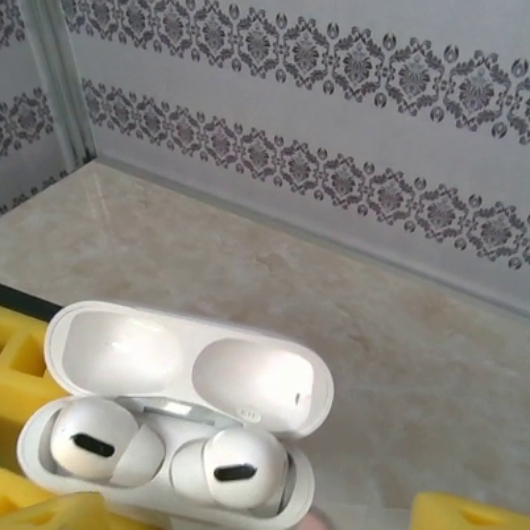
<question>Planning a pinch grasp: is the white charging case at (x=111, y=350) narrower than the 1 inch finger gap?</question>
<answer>No</answer>
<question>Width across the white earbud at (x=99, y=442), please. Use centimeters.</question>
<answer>1.5 centimeters</answer>
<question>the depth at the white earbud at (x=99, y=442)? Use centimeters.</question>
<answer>9.5 centimeters</answer>
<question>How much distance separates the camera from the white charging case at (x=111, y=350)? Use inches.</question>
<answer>4.4 inches</answer>
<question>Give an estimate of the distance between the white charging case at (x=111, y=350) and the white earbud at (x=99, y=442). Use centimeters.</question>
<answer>2.3 centimeters</answer>
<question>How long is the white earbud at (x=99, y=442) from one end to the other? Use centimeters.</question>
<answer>2.1 centimeters</answer>
